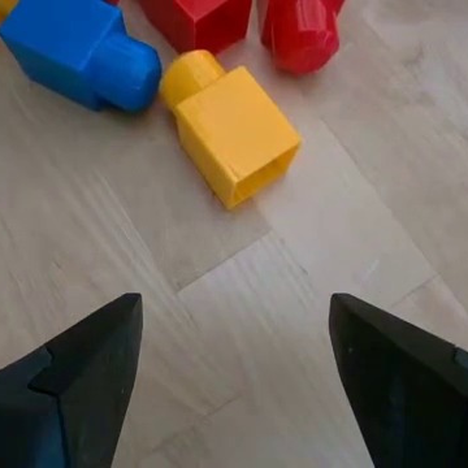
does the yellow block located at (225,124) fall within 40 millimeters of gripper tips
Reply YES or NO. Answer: NO
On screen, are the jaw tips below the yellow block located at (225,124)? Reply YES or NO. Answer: YES
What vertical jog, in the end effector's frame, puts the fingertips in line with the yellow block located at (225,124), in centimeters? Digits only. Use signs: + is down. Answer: -4.0
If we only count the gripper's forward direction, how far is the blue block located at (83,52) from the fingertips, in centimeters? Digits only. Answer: 7.8
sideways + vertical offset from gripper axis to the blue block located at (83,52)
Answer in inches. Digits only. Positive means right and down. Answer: [-2.1, -2.6]
